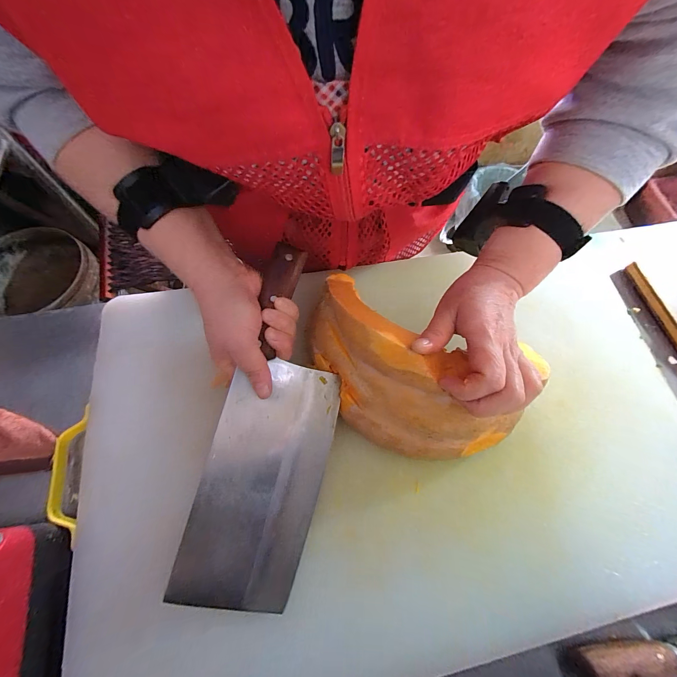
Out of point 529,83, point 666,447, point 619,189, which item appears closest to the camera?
point 529,83

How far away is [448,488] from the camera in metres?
0.30

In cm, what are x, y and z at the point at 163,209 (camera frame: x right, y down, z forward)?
(-14.3, -10.5, 25.0)

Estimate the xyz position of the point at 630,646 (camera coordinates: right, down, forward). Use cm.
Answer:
(25.6, 27.0, 26.8)

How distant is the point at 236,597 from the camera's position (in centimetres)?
25.2

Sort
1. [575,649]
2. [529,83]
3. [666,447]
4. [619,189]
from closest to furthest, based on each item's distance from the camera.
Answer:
[529,83]
[619,189]
[575,649]
[666,447]

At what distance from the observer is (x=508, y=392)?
0.719 ft

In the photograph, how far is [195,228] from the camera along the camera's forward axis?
0.26 metres

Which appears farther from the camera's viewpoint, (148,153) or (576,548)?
(576,548)

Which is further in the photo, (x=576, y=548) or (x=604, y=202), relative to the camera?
(x=576, y=548)

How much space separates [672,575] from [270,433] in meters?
0.40

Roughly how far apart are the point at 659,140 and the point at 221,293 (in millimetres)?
341

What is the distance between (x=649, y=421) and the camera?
1.132ft

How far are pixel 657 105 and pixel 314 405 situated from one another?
336 mm

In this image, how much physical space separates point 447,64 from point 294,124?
0.263 feet

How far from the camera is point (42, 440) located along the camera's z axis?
31.2cm

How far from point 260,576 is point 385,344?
223mm

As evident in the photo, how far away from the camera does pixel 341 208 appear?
0.785ft

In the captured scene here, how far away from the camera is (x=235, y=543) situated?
26.0cm

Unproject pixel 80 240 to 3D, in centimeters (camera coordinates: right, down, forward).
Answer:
(-75.7, -28.6, 89.9)

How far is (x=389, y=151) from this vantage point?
0.20 m

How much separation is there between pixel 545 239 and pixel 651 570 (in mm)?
328

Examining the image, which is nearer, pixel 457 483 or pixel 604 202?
pixel 604 202
